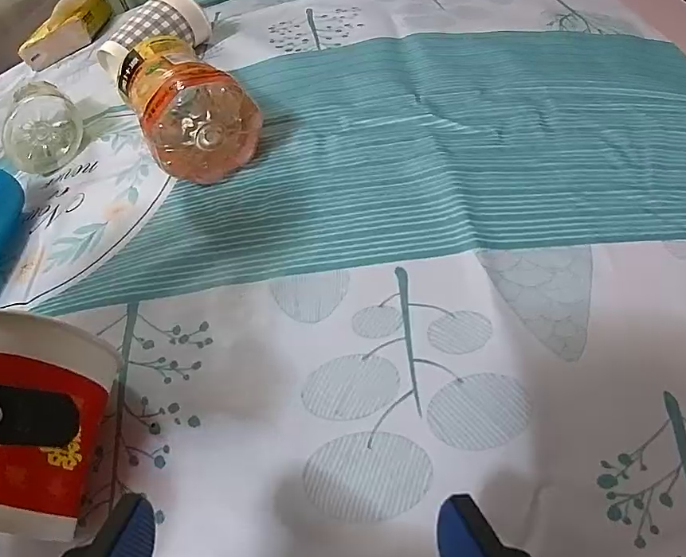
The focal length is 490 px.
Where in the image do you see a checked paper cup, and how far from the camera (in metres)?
(166, 19), 0.359 metres

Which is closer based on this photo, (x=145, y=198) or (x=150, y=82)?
(x=150, y=82)

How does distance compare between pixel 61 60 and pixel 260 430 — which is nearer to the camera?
pixel 260 430

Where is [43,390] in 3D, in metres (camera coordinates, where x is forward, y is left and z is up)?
(0.142, 0.103, -0.035)

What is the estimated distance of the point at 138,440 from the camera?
17.6 cm

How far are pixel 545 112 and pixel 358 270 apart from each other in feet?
0.525

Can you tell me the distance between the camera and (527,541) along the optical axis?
13.1 cm

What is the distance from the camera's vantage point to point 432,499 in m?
0.145

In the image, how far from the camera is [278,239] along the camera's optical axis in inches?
9.07

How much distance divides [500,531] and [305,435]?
0.251 ft

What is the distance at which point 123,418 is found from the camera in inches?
7.25

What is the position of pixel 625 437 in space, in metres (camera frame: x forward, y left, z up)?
(0.146, -0.102, -0.051)

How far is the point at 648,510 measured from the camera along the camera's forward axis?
0.420 ft

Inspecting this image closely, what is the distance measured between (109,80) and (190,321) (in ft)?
1.140

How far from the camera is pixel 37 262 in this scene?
264 millimetres

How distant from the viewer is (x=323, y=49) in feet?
1.156

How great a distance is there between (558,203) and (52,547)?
27.3 cm
